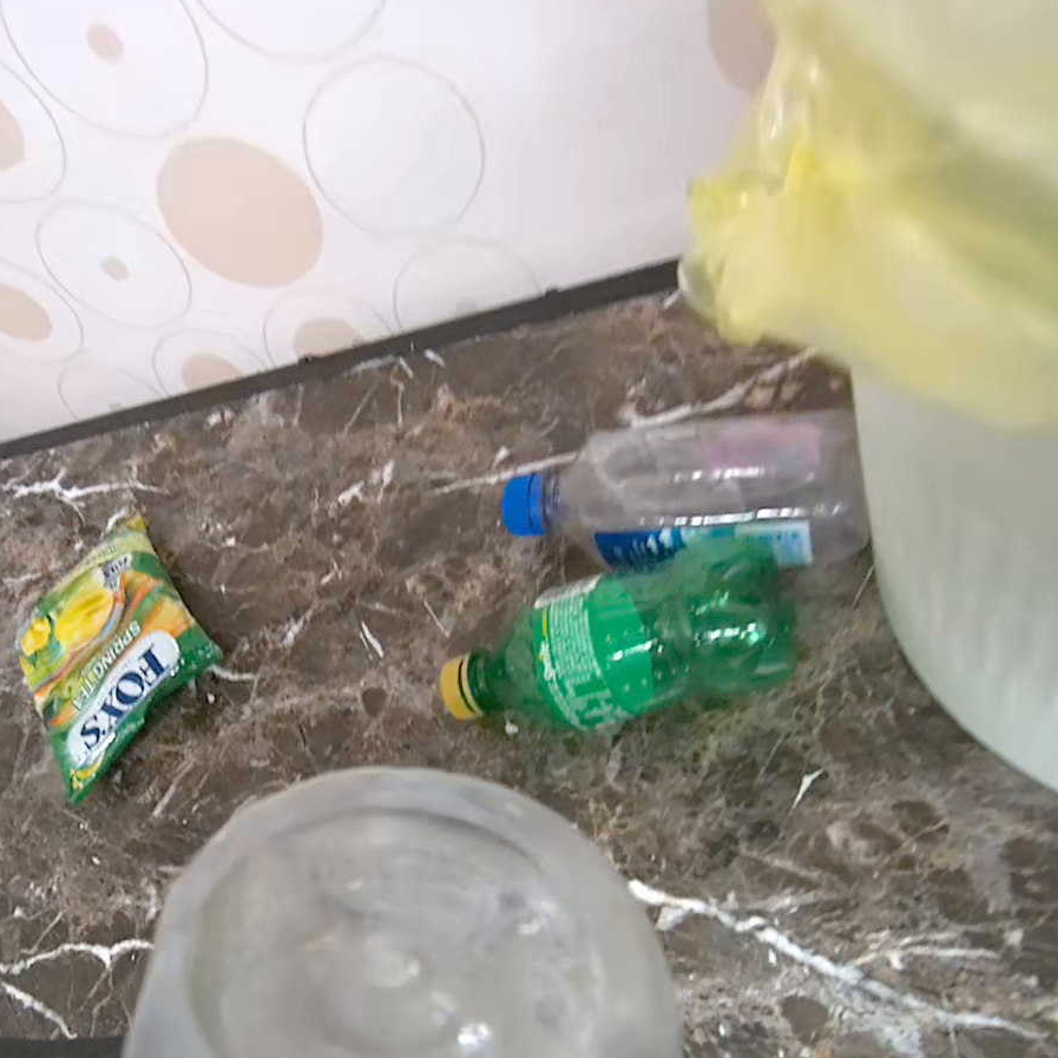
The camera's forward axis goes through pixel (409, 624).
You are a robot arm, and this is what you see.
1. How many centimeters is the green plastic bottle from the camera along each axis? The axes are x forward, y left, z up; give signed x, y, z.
32.8, -8.3, -0.6
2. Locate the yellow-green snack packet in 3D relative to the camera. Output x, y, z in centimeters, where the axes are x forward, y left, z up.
52.1, 19.9, -0.9
